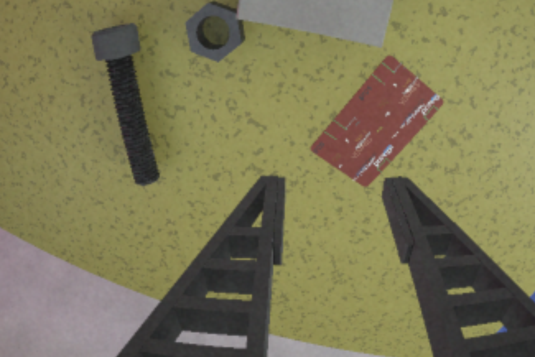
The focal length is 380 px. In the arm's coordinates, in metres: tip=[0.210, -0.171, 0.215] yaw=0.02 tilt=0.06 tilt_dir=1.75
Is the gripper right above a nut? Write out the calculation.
Nut: pixel (203, 41)
Going straight down, the gripper lands at: (315, 56)
Gap right in the picture ~ -0.071 m
Gap up in the picture ~ 0.011 m
Picture right, in the arm's axes = (cos(yaw), sin(yaw)) = (cos(0.02), sin(0.02)) = (1.000, 0.020)
Picture up, in the arm's axes = (-sin(yaw), cos(yaw)) = (-0.020, 1.000)
Move = gap right * picture right + gap up * picture up = -0.071 * (1.000, 0.020) + 0.011 * (-0.020, 1.000) = (-0.071, 0.010) m
Goal = tip + move = (0.210, -0.171) + (-0.071, 0.010) = (0.139, -0.161) m
Distance to move = sqrt((-0.071)**2 + 0.010**2) = 0.072 m
Lined up (within 0.02 m)? 0.072 >= 0.02, so no
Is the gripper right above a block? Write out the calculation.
Block: pixel (313, 7)
Going straight down, the gripper lands at: (315, 56)
Gap right in the picture ~ -0.003 m
Gap up in the picture ~ 0.034 m
Picture right, in the arm's axes = (cos(yaw), sin(yaw)) = (cos(0.02), sin(0.02)) = (1.000, 0.020)
Picture up, in the arm's axes = (-sin(yaw), cos(yaw)) = (-0.020, 1.000)
Move = gap right * picture right + gap up * picture up = -0.003 * (1.000, 0.020) + 0.034 * (-0.020, 1.000) = (-0.004, 0.034) m
Goal = tip + move = (0.210, -0.171) + (-0.004, 0.034) = (0.206, -0.137) m
Distance to move = sqrt((-0.004)**2 + 0.034**2) = 0.034 m
Lined up (within 0.02 m)? 0.034 >= 0.02, so no
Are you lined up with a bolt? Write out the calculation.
Bolt: pixel (127, 97)
Going straight down, the gripper lands at: (315, 56)
Gap right in the picture ~ -0.121 m
Gap up in the picture ~ -0.022 m
Picture right, in the arm's axes = (cos(yaw), sin(yaw)) = (cos(0.02), sin(0.02)) = (1.000, 0.020)
Picture up, in the arm's axes = (-sin(yaw), cos(yaw)) = (-0.020, 1.000)
Move = gap right * picture right + gap up * picture up = -0.121 * (1.000, 0.020) + (-0.022) * (-0.020, 1.000) = (-0.121, -0.024) m
Goal = tip + move = (0.210, -0.171) + (-0.121, -0.024) = (0.089, -0.195) m
Distance to move = sqrt((-0.121)**2 + (-0.024)**2) = 0.123 m
Lined up (within 0.02 m)? 0.123 >= 0.02, so no
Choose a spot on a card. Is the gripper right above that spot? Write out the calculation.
Card: pixel (377, 122)
Going straight down, the gripper lands at: (315, 56)
Gap right in the picture ~ 0.044 m
Gap up in the picture ~ -0.045 m
Picture right, in the arm's axes = (cos(yaw), sin(yaw)) = (cos(0.02), sin(0.02)) = (1.000, 0.020)
Picture up, in the arm's axes = (-sin(yaw), cos(yaw)) = (-0.020, 1.000)
Move = gap right * picture right + gap up * picture up = 0.044 * (1.000, 0.020) + (-0.045) * (-0.020, 1.000) = (0.045, -0.044) m
Goal = tip + move = (0.210, -0.171) + (0.045, -0.044) = (0.255, -0.215) m
Distance to move = sqrt(0.045**2 + (-0.044)**2) = 0.063 m
Lined up (within 0.02 m)? 0.063 >= 0.02, so no
